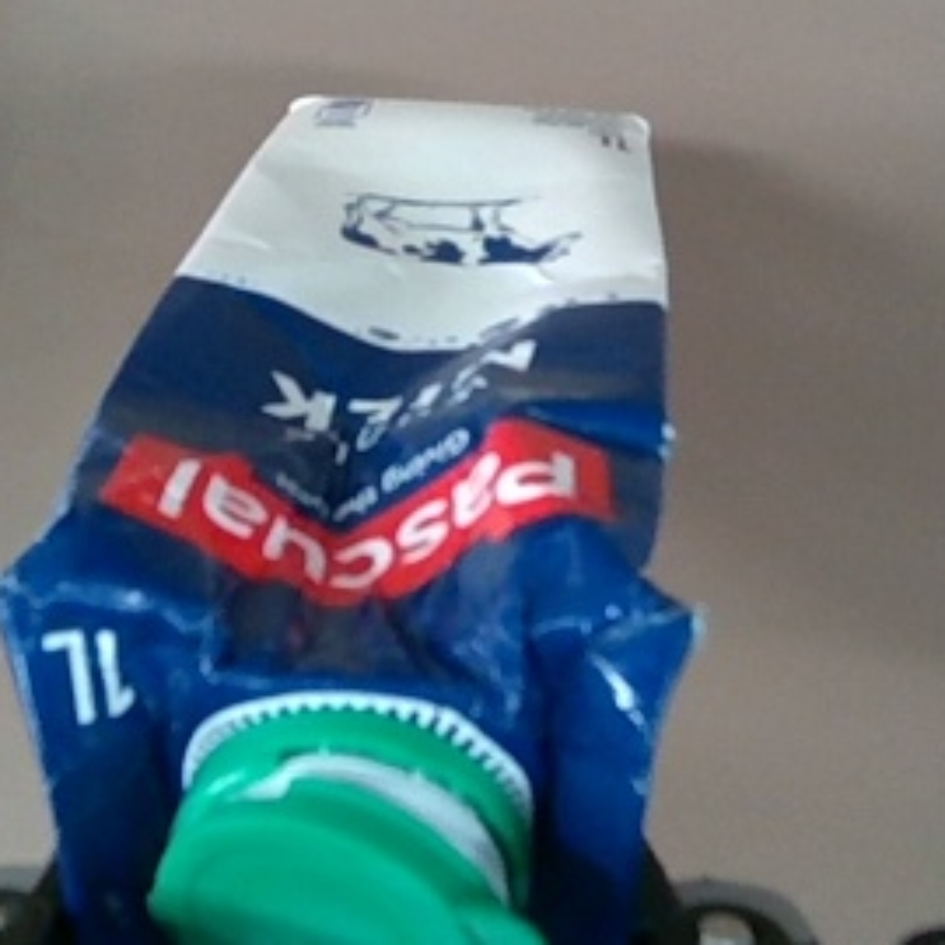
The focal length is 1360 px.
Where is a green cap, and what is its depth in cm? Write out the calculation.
Position in the image: (344, 862)
Edges: (156, 882), (523, 891)
Size in the image = √((523 - 156)² + (891 - 882)²) = 367 px
Actual size ≈ 3.1 cm
Depth = focal length · actual size / size in the image = 1360 · 3.1 / 367 = 11.5 cm
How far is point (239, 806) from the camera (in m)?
0.11
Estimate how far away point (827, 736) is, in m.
0.41
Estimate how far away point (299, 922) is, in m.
0.11
